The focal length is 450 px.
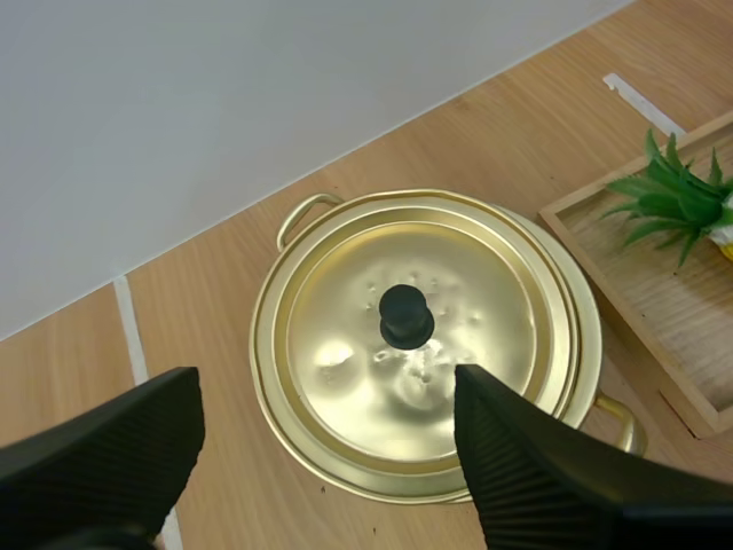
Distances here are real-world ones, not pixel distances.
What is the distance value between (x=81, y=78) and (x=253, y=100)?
0.334 feet

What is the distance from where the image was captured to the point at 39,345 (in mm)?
383

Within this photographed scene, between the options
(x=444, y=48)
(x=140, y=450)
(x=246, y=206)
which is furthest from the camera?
(x=246, y=206)

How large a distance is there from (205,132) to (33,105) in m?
0.098

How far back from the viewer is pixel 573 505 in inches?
2.27

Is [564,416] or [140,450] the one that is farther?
[564,416]

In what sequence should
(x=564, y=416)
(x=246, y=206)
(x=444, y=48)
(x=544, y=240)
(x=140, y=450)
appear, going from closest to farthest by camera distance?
(x=140, y=450) < (x=564, y=416) < (x=544, y=240) < (x=444, y=48) < (x=246, y=206)

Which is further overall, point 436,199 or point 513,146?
point 513,146

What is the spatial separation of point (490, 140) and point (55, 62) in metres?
0.295

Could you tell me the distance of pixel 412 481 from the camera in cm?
20.5

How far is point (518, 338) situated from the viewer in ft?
0.732

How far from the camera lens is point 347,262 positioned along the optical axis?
0.853ft

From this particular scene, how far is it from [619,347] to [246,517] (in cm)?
25.9

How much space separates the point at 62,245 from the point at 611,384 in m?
0.398

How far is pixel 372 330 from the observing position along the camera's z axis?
0.238 metres

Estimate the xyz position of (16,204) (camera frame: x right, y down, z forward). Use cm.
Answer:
(-23.7, -4.3, 29.5)

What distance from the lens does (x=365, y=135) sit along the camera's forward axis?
0.386 m

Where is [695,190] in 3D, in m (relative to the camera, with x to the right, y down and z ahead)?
(0.182, -0.044, 0.248)

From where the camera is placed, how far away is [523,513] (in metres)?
0.072

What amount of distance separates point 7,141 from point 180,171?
10.1 centimetres

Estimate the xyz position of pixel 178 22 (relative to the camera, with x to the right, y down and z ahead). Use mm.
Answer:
(-108, -138, 247)

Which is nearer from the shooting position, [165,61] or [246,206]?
[165,61]

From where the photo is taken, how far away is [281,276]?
0.259m
